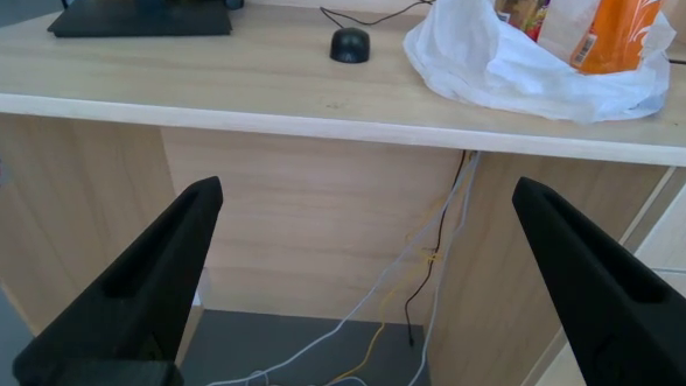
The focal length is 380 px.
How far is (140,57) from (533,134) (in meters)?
0.436

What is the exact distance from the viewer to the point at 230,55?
485 millimetres

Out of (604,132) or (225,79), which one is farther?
(225,79)

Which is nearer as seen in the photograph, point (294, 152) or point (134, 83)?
point (134, 83)

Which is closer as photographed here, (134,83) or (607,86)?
(607,86)

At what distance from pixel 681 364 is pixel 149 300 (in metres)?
0.101

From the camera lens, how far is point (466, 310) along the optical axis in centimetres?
89.0

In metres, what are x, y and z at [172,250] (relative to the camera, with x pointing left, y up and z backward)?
(0.041, -0.014, -0.093)

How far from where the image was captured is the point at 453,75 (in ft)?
1.299

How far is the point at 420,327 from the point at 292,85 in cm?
105.2

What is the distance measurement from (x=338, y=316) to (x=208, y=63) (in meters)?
1.012

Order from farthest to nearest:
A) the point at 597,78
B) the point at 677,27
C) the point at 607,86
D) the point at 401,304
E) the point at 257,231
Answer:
the point at 401,304 > the point at 257,231 > the point at 677,27 > the point at 597,78 > the point at 607,86

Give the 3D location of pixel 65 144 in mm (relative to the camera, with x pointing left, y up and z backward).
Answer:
(445, 78, -624)

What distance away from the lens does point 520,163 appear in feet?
2.241

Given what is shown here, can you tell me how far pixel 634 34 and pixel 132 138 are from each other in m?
0.846

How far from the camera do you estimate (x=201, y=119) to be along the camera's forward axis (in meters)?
0.351

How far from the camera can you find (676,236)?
0.411 meters

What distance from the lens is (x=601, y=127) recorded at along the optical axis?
1.212ft

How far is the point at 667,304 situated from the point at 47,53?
58.7cm

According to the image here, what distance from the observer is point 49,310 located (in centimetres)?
63.6

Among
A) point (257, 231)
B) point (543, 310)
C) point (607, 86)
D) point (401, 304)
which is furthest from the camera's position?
point (401, 304)

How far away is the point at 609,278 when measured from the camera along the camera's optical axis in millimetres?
88

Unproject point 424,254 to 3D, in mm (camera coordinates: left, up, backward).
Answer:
(-229, -176, -1071)
